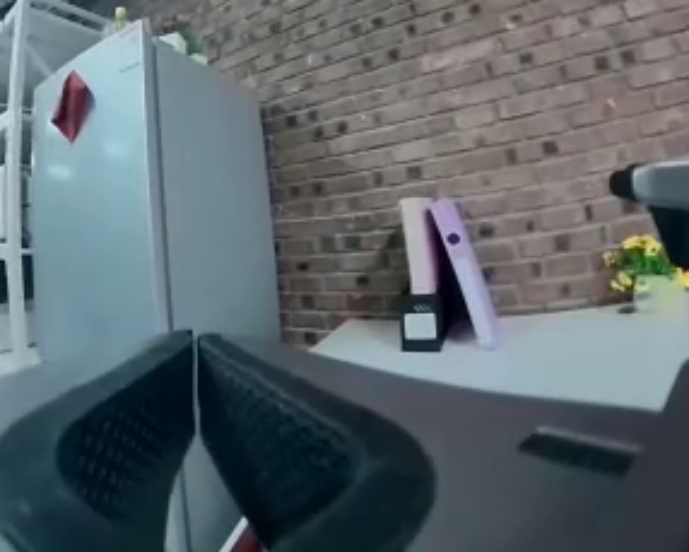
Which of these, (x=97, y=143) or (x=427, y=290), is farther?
(x=427, y=290)

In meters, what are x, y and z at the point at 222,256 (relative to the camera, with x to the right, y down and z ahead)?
(-0.302, -0.040, 0.913)

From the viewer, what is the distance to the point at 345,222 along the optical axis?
1.184 m

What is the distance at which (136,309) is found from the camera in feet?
2.285

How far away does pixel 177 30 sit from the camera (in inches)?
29.39

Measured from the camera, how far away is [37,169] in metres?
0.761

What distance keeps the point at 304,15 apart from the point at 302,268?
88.4 cm

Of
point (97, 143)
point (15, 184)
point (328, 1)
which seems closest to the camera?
point (97, 143)

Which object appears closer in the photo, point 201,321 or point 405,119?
point 201,321

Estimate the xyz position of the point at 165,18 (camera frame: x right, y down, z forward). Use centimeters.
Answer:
(-75.8, -117.2, 124.6)

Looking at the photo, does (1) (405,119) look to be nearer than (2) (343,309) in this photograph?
Yes

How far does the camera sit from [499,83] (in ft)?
3.182

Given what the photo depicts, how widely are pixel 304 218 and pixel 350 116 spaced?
36.1 cm

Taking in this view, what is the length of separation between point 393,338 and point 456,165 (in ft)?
1.620

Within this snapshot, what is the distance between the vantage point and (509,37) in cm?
93.0

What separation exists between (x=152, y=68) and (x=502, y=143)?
0.937 metres

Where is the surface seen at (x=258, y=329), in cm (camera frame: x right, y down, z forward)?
(-24.1, 16.2, 110.3)

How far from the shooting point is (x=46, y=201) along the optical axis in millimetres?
759

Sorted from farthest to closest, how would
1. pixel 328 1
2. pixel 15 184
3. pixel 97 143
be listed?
pixel 328 1 → pixel 15 184 → pixel 97 143

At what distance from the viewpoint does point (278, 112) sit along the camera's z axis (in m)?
1.176

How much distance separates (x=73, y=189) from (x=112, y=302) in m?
0.309

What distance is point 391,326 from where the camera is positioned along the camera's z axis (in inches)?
44.39

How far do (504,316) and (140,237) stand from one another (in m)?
0.965
